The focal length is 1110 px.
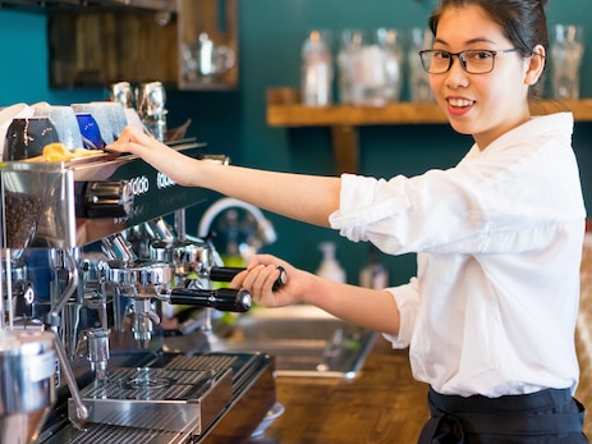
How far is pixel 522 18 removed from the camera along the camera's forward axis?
1.68m

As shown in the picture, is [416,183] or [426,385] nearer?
[416,183]

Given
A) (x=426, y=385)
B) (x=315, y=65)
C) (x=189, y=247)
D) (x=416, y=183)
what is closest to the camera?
(x=416, y=183)

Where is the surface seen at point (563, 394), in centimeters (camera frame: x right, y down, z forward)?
(40, 26, 167)

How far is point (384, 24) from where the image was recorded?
3381 mm

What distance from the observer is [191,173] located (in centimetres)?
150

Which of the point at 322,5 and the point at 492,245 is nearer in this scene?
the point at 492,245

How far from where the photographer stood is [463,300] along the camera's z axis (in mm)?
1667

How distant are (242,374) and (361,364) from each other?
0.68 m

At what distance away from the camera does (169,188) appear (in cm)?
173

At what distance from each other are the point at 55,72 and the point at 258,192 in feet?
4.73

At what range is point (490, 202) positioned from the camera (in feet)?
4.93

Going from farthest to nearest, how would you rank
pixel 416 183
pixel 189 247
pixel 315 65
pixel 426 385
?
1. pixel 315 65
2. pixel 426 385
3. pixel 189 247
4. pixel 416 183

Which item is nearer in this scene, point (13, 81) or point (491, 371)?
point (491, 371)

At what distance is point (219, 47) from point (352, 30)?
417mm

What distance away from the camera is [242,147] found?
11.7 ft

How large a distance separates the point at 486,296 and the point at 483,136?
270mm

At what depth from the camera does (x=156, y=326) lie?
2.07 m

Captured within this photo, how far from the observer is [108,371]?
1.85 metres

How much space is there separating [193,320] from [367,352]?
0.67 meters

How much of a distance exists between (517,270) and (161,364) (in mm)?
713

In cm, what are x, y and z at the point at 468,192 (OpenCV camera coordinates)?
(23, -4, 149)

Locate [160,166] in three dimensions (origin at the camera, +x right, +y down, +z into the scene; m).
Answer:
(-0.18, -0.08, 1.51)
